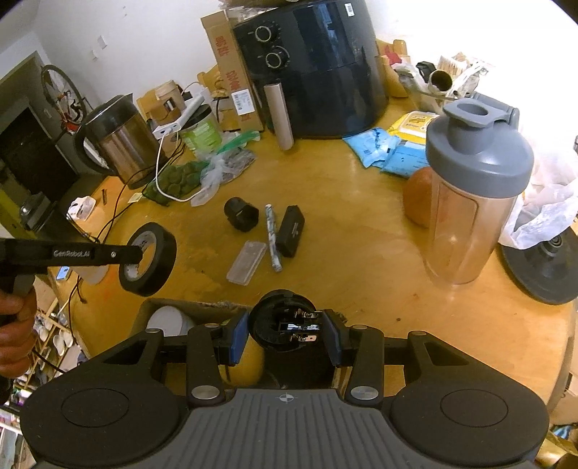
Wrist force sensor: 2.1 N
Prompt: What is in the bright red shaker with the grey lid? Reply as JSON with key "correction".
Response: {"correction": "The shaker with the grey lid is not bright red; its body is a see-through brownish pink."}

Prompt: which of the steel kettle at pixel (119,144) and the black air fryer at pixel (318,65) does the camera see from farther away
Response: The steel kettle is farther.

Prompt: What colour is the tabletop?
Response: Light brown

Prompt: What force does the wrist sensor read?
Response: The wrist force sensor reads 2.1 N.

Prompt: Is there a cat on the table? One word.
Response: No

Prompt: Could you check which is nearer to the camera, the open cardboard box at pixel (195,309) or the grey-lidded shaker bottle at pixel (473,202)?
Response: The grey-lidded shaker bottle, it seems.

